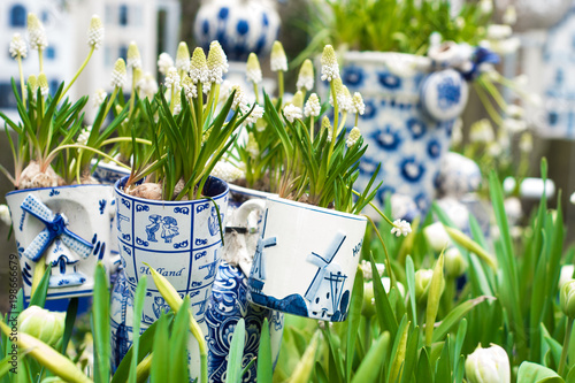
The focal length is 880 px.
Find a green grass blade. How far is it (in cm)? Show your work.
Pixel: (137, 324)
Endpoints: (131, 382), (143, 276)
Span in the image = √((143 - 131)² + (382 - 276)²) = 107 px
Physical span ≈ 7.3 cm
Distance from the camera = focal length × physical span / span in the image = 880 × 7.3 / 107 = 60.0 cm
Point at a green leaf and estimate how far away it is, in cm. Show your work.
Pixel: (353, 321)
Endpoints: (346, 381), (359, 269)
Span in the image = √((359 - 346)² + (381 - 269)²) = 113 px
Physical span ≈ 9.2 cm
Distance from the camera = focal length × physical span / span in the image = 880 × 9.2 / 113 = 71.6 cm
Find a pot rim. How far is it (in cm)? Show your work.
Pixel: (169, 203)
Endpoints: (114, 191), (228, 193)
Span in the image = √((228 - 114)² + (193 - 191)²) = 114 px
Physical span ≈ 8.5 cm
Distance from the camera = focal length × physical span / span in the image = 880 × 8.5 / 114 = 65.6 cm
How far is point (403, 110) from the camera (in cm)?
128.1
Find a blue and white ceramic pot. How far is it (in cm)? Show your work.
Pixel: (170, 253)
Endpoints: (175, 203), (191, 375)
Span in the image = √((191 - 175)² + (375 - 203)²) = 173 px
Physical span ≈ 13.3 cm
Distance from the camera = focal length × physical span / span in the image = 880 × 13.3 / 173 = 67.7 cm
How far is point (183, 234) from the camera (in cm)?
66.8
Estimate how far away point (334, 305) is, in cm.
68.7
